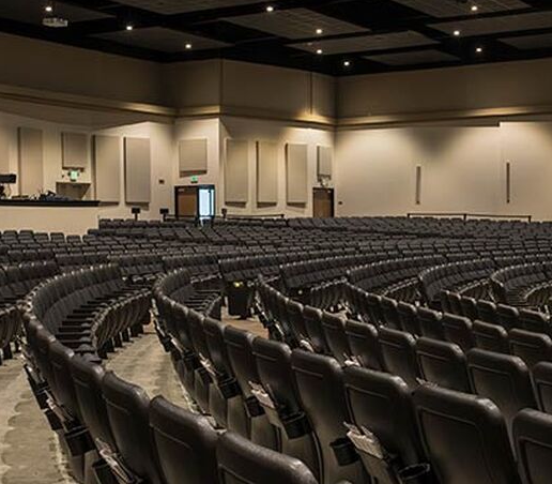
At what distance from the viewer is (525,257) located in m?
13.9

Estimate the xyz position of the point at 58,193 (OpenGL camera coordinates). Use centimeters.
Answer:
(-561, 126, -2584)

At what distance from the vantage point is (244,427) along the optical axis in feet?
14.3

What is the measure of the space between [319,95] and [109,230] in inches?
447

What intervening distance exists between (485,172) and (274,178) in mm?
6168

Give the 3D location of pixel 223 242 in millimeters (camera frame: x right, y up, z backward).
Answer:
(-945, -10, -17967)

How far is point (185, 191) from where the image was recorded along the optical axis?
28752 mm

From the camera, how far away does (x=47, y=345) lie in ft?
12.8

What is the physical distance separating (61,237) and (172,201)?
11.9 m

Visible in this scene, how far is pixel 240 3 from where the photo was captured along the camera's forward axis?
22232 millimetres

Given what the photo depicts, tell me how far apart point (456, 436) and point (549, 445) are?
0.33m

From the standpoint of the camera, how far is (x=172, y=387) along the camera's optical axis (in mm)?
6777

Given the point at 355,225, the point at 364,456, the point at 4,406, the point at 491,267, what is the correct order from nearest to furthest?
the point at 364,456 < the point at 4,406 < the point at 491,267 < the point at 355,225

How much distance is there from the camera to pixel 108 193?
2714cm

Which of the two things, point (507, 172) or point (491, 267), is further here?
point (507, 172)

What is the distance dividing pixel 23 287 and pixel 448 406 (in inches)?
292

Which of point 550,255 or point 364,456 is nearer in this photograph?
point 364,456

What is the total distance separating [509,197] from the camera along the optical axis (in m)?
29.3

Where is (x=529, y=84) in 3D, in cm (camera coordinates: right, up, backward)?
(711, 443, -2880)

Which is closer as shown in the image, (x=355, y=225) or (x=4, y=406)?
(x=4, y=406)

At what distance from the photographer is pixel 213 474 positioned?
2068 millimetres

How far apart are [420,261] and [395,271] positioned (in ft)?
2.78

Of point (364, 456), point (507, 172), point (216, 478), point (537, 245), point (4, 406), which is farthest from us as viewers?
point (507, 172)
